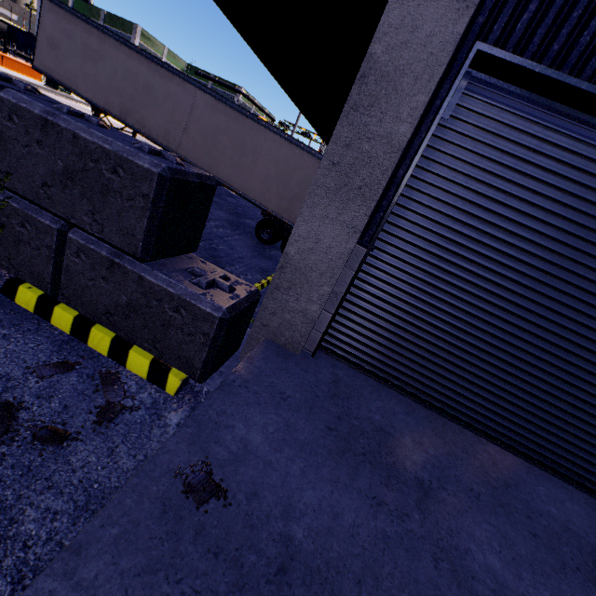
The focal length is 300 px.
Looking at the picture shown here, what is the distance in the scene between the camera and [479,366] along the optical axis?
355 centimetres

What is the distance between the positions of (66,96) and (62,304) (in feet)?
115

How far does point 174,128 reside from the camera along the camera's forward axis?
11938 millimetres

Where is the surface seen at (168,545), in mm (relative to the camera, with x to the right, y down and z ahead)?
(-674, 1283, 1546)

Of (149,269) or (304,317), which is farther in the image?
(304,317)

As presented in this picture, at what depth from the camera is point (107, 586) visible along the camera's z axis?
1.33 metres

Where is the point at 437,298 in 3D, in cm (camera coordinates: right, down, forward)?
(162, 1, 347)

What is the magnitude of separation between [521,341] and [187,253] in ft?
13.3

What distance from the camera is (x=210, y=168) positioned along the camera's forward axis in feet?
39.3

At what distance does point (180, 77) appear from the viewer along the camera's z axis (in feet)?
37.2

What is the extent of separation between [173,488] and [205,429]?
0.47 m

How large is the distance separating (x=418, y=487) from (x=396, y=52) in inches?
151

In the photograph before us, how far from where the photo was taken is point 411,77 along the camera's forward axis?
8.77ft

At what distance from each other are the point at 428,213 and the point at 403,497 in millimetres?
2743

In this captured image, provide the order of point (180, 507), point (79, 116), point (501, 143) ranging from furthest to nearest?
point (79, 116) > point (501, 143) > point (180, 507)

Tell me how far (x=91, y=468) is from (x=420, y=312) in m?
3.41

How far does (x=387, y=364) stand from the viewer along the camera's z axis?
384 centimetres

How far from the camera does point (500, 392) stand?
11.7 ft

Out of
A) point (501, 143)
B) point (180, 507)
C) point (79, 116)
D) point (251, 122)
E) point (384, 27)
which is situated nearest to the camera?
point (180, 507)

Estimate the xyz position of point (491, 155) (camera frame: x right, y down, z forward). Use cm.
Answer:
(193, -142, 298)

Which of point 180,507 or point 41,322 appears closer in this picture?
point 180,507

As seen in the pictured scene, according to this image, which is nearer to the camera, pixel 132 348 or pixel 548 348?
pixel 132 348

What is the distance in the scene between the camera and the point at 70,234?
311 cm
